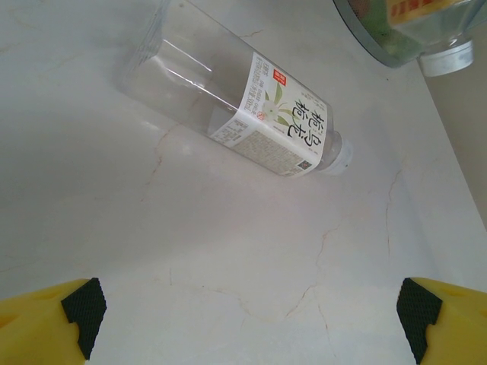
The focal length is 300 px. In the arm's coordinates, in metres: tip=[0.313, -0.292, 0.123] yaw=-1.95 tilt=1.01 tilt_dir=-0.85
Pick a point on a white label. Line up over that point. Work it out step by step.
White label: at (276, 128)
Spot straight below the gripper: (143, 301)
Gap right in the picture ≈ 0.064 m
Gap up in the picture ≈ 0.114 m
Picture right, in the arm's axes = (cos(yaw), sin(yaw)) = (cos(-1.95), sin(-1.95)) = (-0.370, -0.929)
Picture up, in the arm's axes = (-sin(yaw), cos(yaw)) = (0.929, -0.370)
Move = gap right × picture right + gap up × picture up = 0.064 × (-0.370, -0.929) + 0.114 × (0.929, -0.370) = (0.082, -0.102) m
Target = tip + move = (0.313, -0.292) + (0.082, -0.102) = (0.395, -0.394) m
Length of the move = √(0.082² + (-0.102)²) = 0.131 m
Lined up before the move (within 0.02 m)? 0.131 ≥ 0.02, so no
